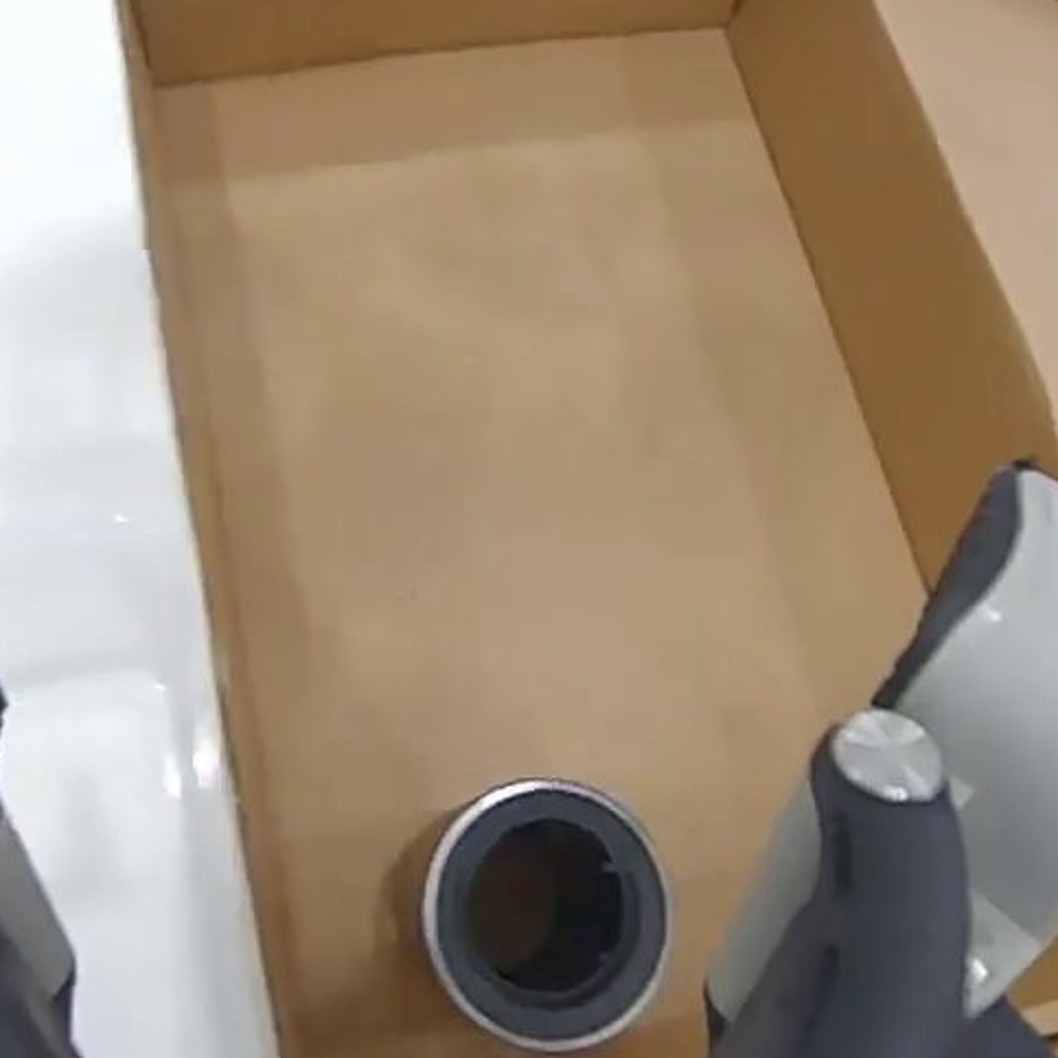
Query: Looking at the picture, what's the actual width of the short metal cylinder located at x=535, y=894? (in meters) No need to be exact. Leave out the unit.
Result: 0.05
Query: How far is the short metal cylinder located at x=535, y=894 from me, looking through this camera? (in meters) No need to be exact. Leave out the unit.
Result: 0.24
